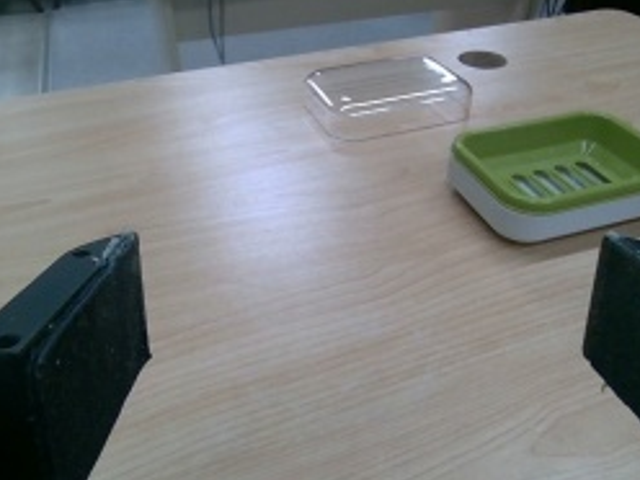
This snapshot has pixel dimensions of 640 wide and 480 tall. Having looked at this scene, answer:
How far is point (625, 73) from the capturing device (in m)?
0.539

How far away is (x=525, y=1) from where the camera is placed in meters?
1.690

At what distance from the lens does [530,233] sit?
1.101 ft

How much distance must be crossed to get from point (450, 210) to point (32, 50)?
8.817 feet

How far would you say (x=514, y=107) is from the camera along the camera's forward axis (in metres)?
0.495

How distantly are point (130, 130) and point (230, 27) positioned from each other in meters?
1.201

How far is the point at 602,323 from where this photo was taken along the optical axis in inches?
3.95

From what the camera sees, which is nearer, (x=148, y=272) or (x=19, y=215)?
(x=148, y=272)

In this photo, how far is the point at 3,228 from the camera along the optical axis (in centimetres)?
37.1

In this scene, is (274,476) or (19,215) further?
(19,215)

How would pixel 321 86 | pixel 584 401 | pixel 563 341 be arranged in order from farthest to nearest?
pixel 321 86
pixel 563 341
pixel 584 401

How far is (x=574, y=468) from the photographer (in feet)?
0.765

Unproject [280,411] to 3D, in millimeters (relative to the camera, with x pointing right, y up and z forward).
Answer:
(-19, -80, 257)

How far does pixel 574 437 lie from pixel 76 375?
234 millimetres

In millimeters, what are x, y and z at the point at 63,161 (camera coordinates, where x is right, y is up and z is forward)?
(-202, 62, 437)

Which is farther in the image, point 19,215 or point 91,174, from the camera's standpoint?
point 91,174

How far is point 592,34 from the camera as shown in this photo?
2.031 feet

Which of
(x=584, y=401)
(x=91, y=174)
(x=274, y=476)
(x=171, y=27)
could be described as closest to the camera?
(x=274, y=476)

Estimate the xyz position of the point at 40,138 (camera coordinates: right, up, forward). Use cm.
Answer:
(-23.6, 8.6, 46.8)

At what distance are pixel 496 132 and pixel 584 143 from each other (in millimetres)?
74

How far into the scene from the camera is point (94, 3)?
303.3 centimetres

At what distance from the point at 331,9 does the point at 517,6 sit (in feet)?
1.911

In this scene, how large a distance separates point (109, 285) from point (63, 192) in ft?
1.168
